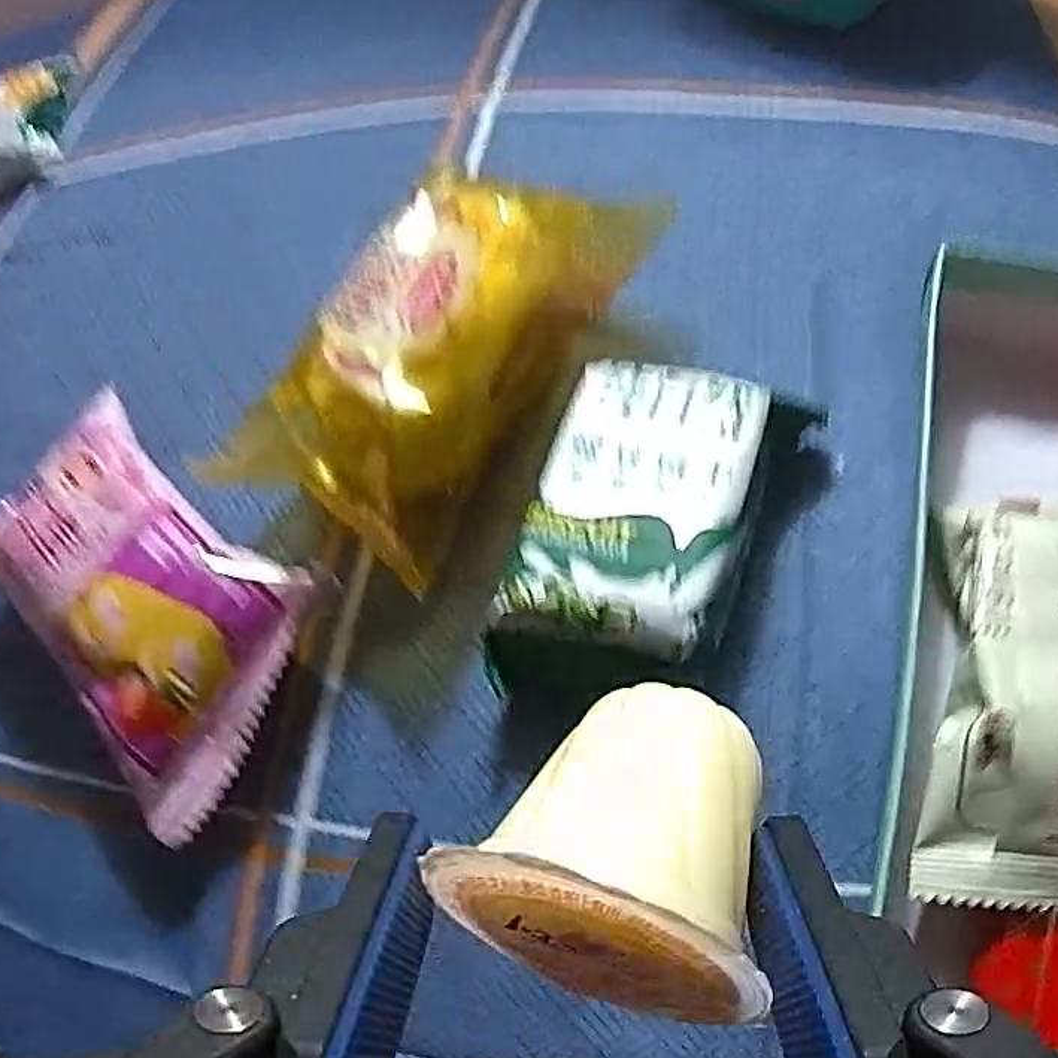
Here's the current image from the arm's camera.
The span of the green packet at (633, 545) from edge to edge is 4.3 centimetres.
The vector from the pink packet at (169, 625) to the yellow bag at (458, 309) has a length of 9.0 centimetres.
